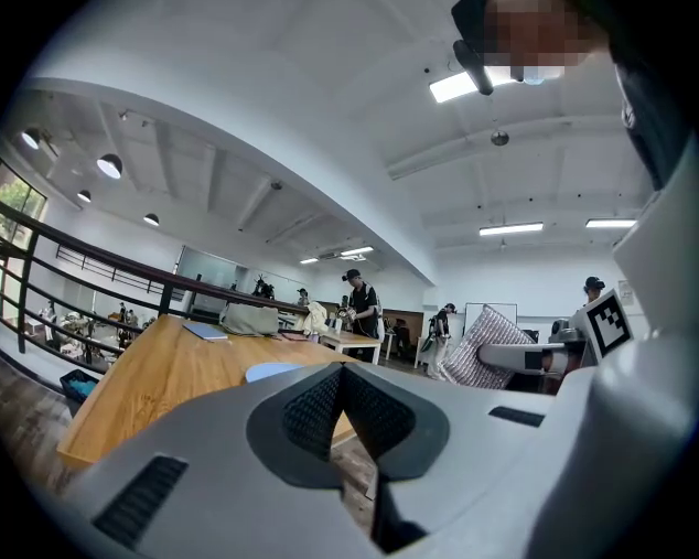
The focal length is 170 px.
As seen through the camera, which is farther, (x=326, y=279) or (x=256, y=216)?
(x=326, y=279)

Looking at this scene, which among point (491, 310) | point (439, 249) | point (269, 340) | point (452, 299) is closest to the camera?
point (491, 310)

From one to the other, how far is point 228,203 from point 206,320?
488.6 centimetres

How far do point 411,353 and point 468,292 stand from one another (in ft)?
6.810

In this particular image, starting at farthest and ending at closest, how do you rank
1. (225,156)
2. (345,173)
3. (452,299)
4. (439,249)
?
(439,249) > (452,299) > (225,156) > (345,173)

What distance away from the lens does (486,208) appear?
2721 mm

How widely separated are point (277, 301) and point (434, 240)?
433.1 cm

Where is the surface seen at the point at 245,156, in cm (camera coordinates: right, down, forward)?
(-91.2, -109.6, 110.9)

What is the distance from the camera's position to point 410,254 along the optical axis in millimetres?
3006

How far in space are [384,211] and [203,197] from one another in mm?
5151

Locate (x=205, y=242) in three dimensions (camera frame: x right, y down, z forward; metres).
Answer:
(-4.727, -1.244, 4.339)

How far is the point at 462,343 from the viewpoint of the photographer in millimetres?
186

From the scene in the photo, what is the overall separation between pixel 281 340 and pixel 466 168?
11.285 feet

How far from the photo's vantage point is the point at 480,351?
0.166m

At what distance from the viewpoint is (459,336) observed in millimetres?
3444

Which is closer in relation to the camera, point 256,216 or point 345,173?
point 345,173

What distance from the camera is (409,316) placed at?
432.1 centimetres

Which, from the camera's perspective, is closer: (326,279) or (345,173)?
(345,173)

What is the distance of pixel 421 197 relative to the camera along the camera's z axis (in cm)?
300.0

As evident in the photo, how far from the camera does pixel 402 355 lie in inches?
156.25

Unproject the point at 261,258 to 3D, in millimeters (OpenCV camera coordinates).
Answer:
(-3282, -790, 5739)

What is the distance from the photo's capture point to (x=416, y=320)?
13.751 feet

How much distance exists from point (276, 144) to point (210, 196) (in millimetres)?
4378
